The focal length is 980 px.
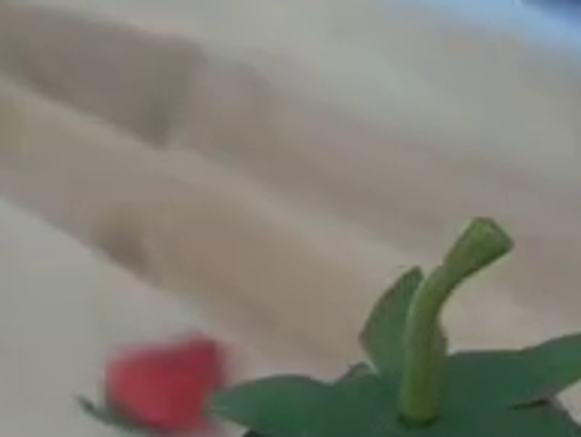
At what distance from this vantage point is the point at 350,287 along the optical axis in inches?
11.49

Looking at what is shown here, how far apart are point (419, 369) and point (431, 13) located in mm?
208

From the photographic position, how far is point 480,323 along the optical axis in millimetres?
264

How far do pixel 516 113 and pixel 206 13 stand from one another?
12.8cm

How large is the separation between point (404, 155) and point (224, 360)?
0.09m

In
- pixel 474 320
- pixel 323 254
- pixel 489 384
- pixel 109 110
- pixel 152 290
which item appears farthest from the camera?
pixel 109 110

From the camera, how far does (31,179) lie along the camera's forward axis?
0.39 m

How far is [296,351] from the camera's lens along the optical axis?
0.30 meters

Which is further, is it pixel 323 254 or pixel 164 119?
pixel 164 119

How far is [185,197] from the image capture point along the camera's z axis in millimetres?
339

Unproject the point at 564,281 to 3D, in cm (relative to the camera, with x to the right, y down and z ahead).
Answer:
(7.2, 1.7, 25.2)

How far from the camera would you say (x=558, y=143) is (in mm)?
260

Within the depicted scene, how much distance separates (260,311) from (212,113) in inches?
2.86

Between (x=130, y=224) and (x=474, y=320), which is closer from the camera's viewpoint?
(x=474, y=320)

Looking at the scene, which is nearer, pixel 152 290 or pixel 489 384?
pixel 489 384

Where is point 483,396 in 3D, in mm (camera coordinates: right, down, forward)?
(20, 19, 100)

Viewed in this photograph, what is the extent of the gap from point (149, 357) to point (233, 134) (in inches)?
3.13

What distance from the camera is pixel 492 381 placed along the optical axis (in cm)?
10.1

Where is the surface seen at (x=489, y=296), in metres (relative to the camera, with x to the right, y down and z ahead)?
(0.055, 0.022, 0.264)

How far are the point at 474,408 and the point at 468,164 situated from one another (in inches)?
7.18

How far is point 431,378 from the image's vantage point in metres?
0.10

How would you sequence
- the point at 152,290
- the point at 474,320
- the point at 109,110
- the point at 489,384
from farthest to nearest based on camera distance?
the point at 109,110 > the point at 152,290 > the point at 474,320 > the point at 489,384

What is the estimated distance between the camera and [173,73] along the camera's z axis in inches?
13.89
